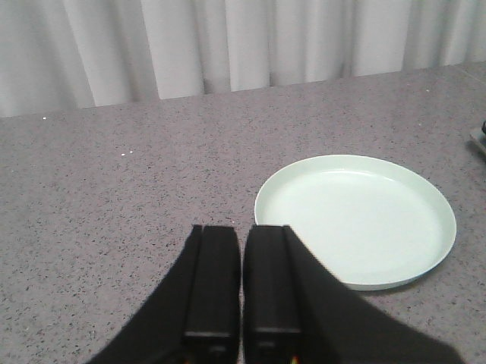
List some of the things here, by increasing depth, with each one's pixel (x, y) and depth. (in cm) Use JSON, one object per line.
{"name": "white round plate", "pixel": [373, 224], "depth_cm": 36.7}
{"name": "white curtain", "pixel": [55, 54], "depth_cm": 66.0}

